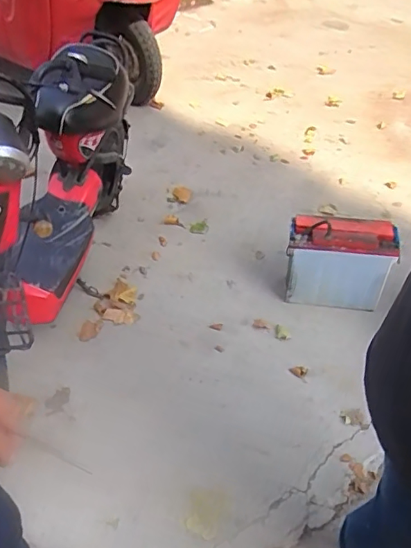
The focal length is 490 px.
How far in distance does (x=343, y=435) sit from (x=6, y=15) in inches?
96.84

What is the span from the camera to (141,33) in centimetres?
271.1

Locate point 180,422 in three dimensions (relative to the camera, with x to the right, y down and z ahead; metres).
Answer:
(-0.081, 0.468, 1.503)

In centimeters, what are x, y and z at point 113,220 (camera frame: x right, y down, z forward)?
(-41.0, -22.8, 224.3)

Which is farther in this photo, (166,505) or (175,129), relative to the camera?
(175,129)

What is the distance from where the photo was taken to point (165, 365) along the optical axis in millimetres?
1665

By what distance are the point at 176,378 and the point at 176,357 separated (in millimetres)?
83

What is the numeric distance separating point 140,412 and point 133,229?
0.937 meters

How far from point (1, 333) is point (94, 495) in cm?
51.8

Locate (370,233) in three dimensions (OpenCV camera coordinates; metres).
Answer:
(0.542, -0.127, 1.667)

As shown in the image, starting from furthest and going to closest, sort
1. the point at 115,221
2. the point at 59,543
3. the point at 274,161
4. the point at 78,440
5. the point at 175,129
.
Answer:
the point at 175,129, the point at 274,161, the point at 115,221, the point at 78,440, the point at 59,543

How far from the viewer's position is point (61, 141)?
64.82 inches

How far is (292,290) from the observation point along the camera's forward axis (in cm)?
183.2

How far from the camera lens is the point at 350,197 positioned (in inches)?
90.04

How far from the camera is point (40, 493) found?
4.214ft

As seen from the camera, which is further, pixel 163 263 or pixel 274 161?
pixel 274 161

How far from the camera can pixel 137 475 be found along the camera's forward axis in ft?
4.479

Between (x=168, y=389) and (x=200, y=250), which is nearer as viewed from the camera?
(x=168, y=389)

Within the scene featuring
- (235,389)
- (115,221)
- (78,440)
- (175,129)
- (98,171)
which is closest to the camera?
(78,440)

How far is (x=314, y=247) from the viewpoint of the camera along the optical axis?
169.4 cm

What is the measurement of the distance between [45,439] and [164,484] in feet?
1.281

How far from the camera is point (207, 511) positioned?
1272 mm

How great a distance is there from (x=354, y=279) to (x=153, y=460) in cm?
90.7
